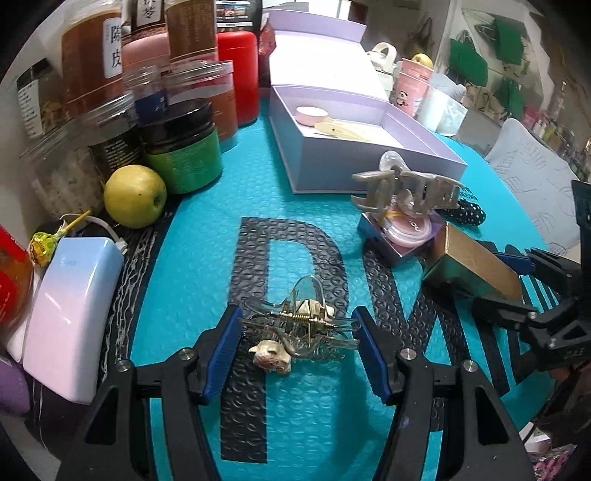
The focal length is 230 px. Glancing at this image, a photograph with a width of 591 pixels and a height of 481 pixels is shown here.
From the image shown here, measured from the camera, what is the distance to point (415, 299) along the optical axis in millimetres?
151

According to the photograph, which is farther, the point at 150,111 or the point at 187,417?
the point at 150,111

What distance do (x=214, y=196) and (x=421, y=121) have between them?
555 millimetres

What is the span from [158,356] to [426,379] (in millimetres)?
136

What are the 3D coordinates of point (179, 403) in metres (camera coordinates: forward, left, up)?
(0.049, 0.034, -0.045)

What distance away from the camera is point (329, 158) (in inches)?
7.21

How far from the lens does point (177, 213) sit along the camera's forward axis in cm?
17.9

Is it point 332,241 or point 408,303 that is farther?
point 332,241

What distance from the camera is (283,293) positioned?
0.14m

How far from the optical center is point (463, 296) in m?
0.16

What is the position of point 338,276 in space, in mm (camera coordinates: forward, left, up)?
(157, -31, -18)

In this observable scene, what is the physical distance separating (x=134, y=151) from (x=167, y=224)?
79mm

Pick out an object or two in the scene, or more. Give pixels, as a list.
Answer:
- open lilac cardboard box [369,167]

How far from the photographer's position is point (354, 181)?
0.21 meters

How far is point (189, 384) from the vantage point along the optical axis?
6.1 cm

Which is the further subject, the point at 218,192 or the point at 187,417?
the point at 218,192

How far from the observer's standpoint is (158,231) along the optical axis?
16.5 centimetres

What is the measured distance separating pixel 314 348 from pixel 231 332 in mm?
39
